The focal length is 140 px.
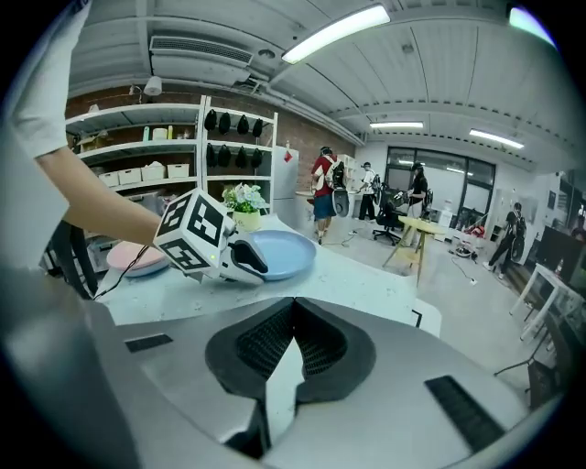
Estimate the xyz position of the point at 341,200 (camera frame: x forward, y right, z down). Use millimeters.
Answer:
(2087, 752, -448)

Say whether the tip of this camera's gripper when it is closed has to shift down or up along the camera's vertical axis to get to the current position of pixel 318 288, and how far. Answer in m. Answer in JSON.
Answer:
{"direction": "down", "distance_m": 0.077}

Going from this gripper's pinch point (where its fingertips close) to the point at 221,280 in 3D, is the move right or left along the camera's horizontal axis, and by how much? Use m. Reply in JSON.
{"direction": "left", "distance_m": 0.154}

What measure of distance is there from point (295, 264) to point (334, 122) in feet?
12.62

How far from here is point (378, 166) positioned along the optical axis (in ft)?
13.66

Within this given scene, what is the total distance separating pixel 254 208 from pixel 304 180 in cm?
313.1

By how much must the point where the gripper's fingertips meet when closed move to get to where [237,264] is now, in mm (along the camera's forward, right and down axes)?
(117, -87, 8)

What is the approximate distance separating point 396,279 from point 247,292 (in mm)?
372

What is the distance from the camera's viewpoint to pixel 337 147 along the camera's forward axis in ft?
12.76

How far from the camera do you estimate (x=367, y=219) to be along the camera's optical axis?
4133 millimetres

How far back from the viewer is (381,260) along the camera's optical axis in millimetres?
1918

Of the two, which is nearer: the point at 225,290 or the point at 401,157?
the point at 225,290

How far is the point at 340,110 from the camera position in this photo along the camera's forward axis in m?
2.82

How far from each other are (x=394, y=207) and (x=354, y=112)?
245.3cm

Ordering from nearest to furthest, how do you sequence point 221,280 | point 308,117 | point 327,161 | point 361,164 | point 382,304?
1. point 382,304
2. point 221,280
3. point 327,161
4. point 308,117
5. point 361,164

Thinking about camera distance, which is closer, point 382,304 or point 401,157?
point 382,304

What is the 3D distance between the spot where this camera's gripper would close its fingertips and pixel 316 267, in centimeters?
26.9

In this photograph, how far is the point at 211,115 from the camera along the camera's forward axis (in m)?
1.19

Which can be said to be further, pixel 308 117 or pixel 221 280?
pixel 308 117

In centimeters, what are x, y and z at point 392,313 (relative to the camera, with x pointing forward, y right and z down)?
(21.3, 19.4, 16.6)

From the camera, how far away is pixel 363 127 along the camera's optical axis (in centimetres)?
348.4

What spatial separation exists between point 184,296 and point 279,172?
86.91 inches

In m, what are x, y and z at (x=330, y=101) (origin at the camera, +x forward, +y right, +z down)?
(2.462, 0.849, -2.920)

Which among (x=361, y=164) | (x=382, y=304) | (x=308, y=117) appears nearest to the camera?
(x=382, y=304)

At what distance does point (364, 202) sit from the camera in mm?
3859

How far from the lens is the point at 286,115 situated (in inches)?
99.16

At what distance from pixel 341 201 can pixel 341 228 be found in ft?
4.08
